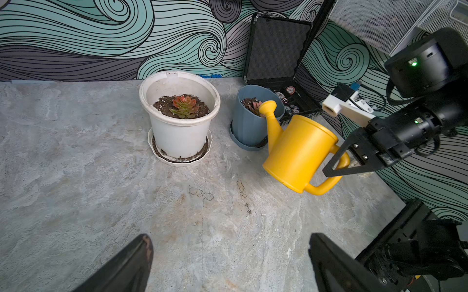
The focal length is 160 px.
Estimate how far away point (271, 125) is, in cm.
36.7
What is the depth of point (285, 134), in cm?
32.5
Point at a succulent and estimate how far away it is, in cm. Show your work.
Location: (186, 104)
Edge pixels: (172, 100), (195, 112)
Apparent size = sqrt((195 - 172)**2 + (112 - 100)**2) = 26 px
Actual size ~ 5.8 cm
Depth = focal length * actual size / apparent size = 160 * 5.8 / 26 = 35.7 cm
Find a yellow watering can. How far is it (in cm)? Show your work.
Location: (299, 147)
Edge pixels: (280, 182), (311, 120)
Apparent size = sqrt((311 - 280)**2 + (182 - 120)**2) = 69 px
Actual size ~ 12.0 cm
Depth = focal length * actual size / apparent size = 160 * 12.0 / 69 = 27.8 cm
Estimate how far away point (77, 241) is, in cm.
28.3
